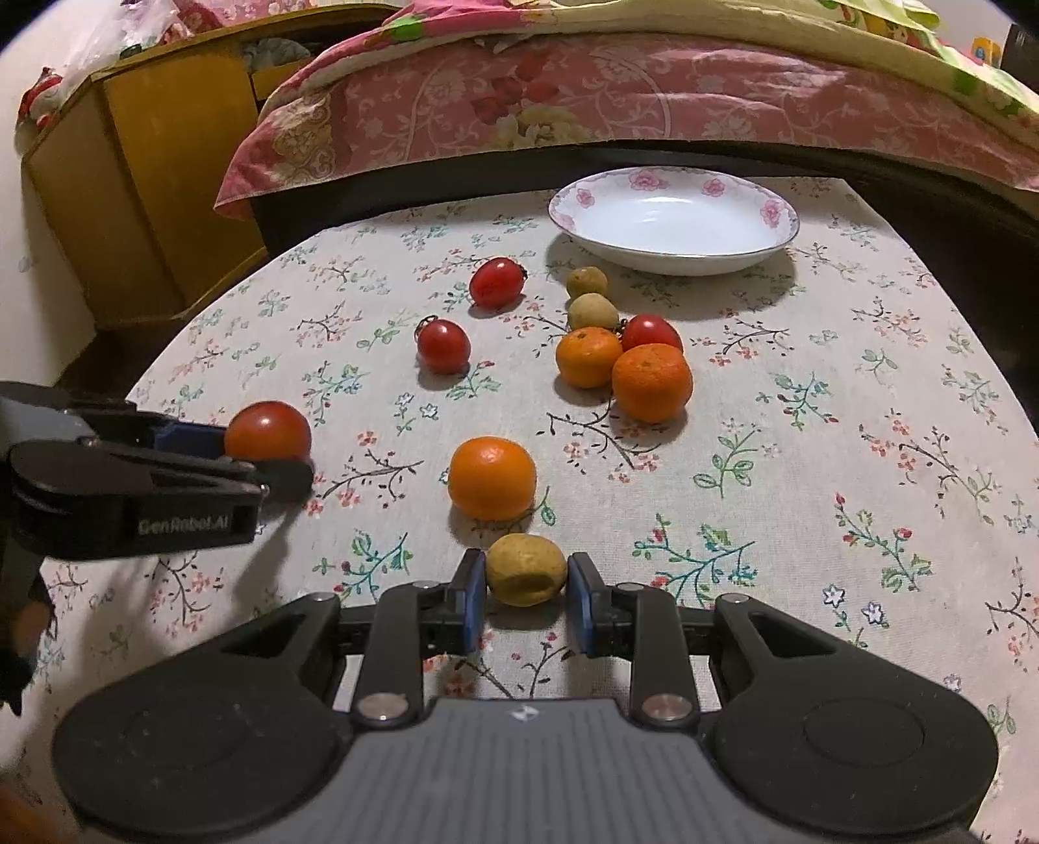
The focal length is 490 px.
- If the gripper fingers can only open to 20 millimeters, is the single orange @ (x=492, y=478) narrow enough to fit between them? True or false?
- false
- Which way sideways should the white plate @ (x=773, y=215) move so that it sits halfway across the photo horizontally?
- left
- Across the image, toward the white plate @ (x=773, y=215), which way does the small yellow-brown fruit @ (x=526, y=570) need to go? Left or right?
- right
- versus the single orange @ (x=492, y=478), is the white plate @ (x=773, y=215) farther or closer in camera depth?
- farther
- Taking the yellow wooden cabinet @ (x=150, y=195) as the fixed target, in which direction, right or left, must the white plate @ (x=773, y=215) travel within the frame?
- left
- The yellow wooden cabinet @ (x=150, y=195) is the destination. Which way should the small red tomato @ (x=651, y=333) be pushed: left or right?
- left
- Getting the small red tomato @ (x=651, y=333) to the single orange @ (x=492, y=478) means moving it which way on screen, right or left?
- left
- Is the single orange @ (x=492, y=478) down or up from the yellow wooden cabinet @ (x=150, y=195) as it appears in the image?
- down
